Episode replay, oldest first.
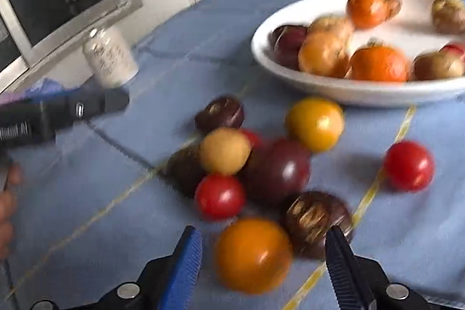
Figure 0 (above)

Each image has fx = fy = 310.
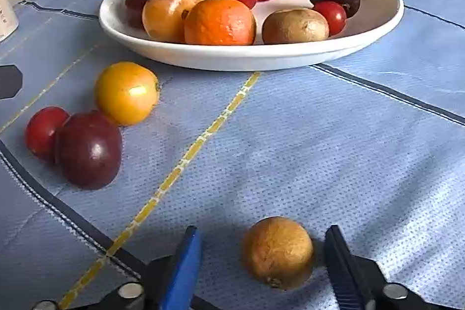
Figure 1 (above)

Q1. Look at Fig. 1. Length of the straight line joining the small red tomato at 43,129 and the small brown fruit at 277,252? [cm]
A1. 14.3

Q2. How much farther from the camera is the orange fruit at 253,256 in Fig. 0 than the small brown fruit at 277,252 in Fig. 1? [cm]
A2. 2.7

